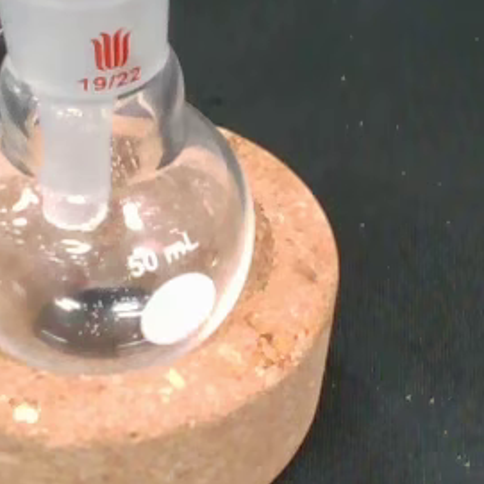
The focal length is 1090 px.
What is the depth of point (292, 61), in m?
0.29
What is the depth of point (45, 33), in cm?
14.2
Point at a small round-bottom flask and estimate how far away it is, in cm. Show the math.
Location: (111, 288)
Endpoints: (55, 371), (160, 50)
Apparent size = √((160 − 55)² + (371 − 50)²) = 338 px
Physical size ≈ 5.1 cm
Distance from the camera = focal length × physical size ÷ apparent size = 1090 × 5.1 ÷ 338 = 16.4 cm
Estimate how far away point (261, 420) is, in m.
0.17
